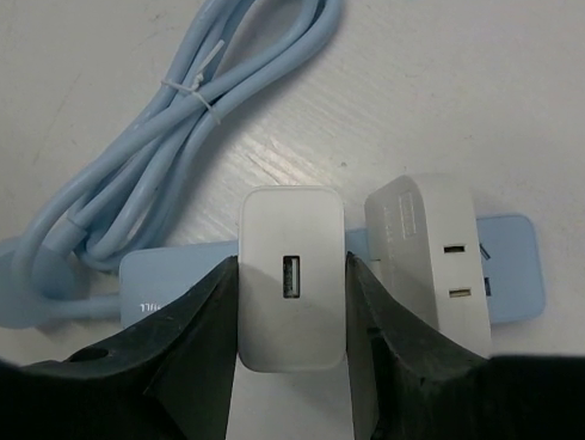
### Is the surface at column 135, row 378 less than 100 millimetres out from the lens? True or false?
true

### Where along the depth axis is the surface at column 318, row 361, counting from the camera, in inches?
~5.2 inches

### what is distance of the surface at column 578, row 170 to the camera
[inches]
~8.2 inches

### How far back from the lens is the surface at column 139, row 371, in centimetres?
~6.6 centimetres

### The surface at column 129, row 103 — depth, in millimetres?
~225 millimetres

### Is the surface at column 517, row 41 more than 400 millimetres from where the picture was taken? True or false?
false

